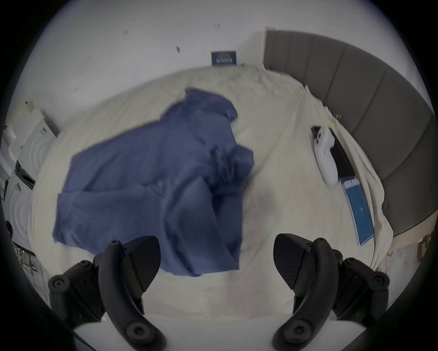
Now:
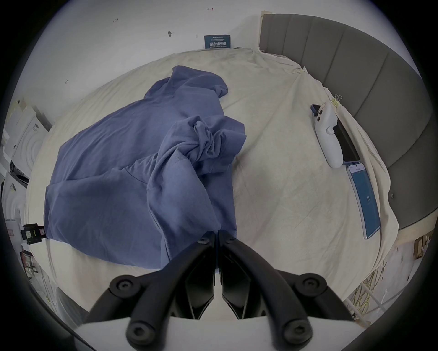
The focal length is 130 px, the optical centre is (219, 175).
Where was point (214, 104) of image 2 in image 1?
[226, 130]
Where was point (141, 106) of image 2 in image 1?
[158, 127]
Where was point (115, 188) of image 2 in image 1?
[139, 203]
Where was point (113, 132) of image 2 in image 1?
[132, 150]
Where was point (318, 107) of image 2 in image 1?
[318, 129]
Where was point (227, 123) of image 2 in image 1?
[239, 150]
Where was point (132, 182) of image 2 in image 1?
[156, 198]
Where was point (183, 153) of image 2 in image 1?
[203, 177]
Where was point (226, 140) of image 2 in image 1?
[238, 166]
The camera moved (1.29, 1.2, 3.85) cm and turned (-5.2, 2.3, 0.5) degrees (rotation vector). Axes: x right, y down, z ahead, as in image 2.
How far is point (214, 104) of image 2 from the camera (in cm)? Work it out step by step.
In image 1: (226, 130)
Lens distortion: too large to triangulate
Depth by eye ≈ 21.1 cm
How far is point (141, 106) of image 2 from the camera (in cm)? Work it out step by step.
In image 1: (158, 127)
Lens distortion: too large to triangulate
Depth by eye ≈ 25.1 cm
